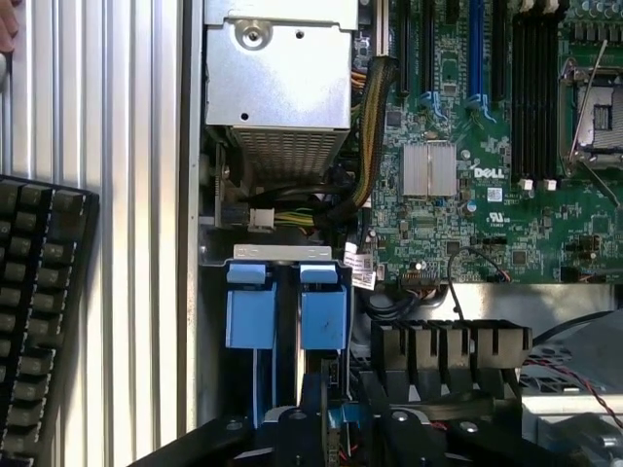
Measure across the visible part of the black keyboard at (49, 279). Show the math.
Real size ~ 20.8 cm
Edge pixels: (49, 184), (49, 446)
Size in the image = 446 - 184 = 262 px
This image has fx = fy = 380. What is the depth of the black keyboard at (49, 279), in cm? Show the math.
Distance from the camera = focal length * real size / size in the image = 380 * 20.8 / 262 = 30.2 cm
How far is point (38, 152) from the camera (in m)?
0.316
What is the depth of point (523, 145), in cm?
31.7
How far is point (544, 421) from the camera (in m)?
0.231
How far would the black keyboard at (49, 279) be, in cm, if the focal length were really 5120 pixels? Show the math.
Distance from the camera = focal length * real size / size in the image = 5120 * 20.8 / 262 = 406.5 cm
